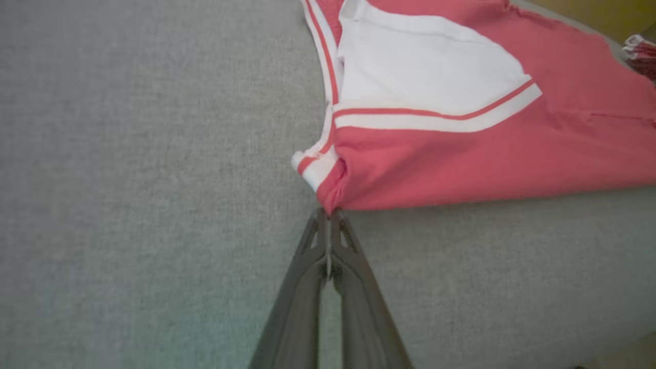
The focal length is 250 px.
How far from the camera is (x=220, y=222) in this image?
112mm

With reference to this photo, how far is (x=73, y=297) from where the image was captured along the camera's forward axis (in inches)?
3.54

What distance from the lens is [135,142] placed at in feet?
0.38

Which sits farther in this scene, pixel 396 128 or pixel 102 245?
pixel 396 128

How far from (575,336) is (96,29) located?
339 mm

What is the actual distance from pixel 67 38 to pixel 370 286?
0.20 m

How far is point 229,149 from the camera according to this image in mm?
124

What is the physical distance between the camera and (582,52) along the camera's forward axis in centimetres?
27.3

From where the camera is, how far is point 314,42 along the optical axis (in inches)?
6.67

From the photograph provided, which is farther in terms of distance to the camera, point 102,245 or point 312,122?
point 312,122

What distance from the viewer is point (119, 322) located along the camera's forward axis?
9.1 cm

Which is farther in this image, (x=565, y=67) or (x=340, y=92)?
(x=565, y=67)

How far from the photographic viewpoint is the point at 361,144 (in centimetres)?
12.1

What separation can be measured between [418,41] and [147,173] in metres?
0.19

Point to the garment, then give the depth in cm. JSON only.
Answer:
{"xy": [487, 154], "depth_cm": 15.1}

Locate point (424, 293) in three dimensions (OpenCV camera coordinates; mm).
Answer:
(48, 49, 123)

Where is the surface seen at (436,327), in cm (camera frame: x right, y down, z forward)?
(5.3, 6.4, 12.0)

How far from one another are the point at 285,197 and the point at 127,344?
84 mm
